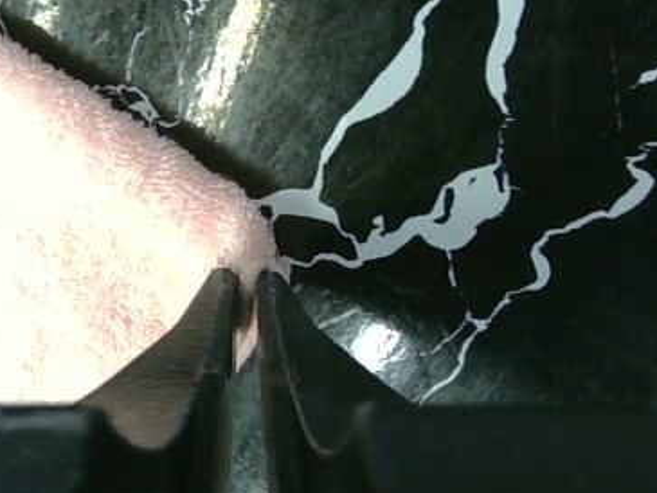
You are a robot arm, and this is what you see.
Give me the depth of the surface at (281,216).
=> 155mm
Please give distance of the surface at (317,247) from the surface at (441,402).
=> 43mm
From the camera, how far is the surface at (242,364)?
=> 169mm
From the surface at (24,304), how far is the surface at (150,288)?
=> 39mm
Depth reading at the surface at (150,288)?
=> 161mm
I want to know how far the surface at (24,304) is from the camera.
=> 174mm
